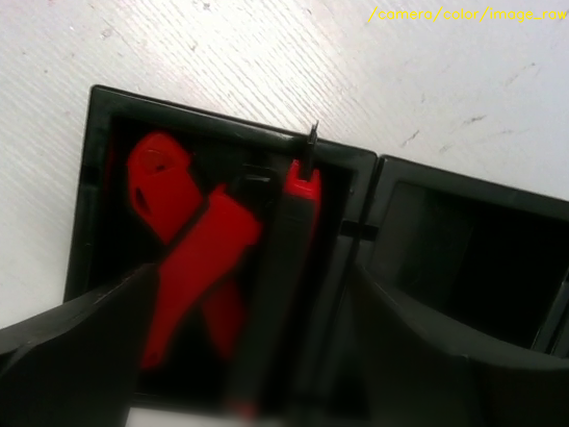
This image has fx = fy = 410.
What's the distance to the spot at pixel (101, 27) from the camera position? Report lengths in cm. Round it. 22
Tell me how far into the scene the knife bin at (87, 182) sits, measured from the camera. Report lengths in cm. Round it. 16
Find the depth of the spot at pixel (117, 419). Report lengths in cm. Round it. 11
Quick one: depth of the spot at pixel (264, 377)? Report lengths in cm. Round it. 19
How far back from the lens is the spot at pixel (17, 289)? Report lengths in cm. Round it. 24
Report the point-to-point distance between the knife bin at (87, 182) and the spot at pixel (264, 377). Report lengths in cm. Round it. 12
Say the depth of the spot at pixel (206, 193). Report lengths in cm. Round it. 20
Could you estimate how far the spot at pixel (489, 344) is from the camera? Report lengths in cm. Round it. 8
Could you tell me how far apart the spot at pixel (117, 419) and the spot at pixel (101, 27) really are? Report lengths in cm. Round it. 20
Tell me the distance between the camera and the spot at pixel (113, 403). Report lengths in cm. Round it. 11
